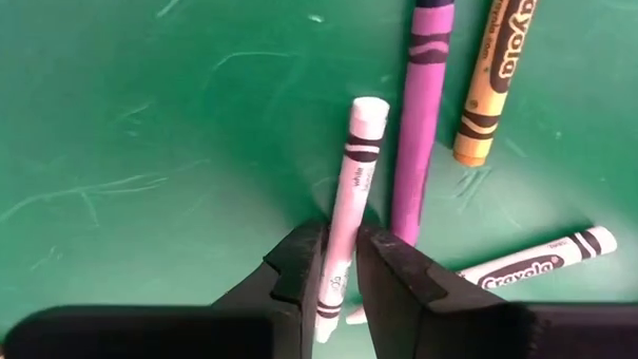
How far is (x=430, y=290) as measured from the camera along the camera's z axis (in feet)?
0.211

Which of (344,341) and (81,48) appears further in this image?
(344,341)

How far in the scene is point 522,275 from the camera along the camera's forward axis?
122 mm

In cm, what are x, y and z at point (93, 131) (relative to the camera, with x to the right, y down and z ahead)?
(-6.1, -1.3, 9.0)

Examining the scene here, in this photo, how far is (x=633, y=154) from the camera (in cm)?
10.5

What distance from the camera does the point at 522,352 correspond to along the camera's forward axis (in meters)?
0.040

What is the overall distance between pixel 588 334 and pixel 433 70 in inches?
2.44

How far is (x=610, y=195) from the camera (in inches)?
4.43

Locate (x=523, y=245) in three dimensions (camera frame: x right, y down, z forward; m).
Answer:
(0.071, 0.023, 0.121)

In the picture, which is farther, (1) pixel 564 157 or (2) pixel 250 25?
(1) pixel 564 157

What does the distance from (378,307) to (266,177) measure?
1.82 inches

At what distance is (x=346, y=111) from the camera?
0.091m

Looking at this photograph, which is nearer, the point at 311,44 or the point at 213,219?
the point at 311,44

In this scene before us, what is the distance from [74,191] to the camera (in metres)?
0.099

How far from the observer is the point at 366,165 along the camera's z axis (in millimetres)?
94

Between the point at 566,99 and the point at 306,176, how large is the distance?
0.076m

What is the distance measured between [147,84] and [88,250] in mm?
63

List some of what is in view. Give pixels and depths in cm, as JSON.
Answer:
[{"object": "purple crayon", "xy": [418, 127], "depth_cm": 8.9}, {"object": "white crayon", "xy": [350, 190], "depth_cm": 9.7}]
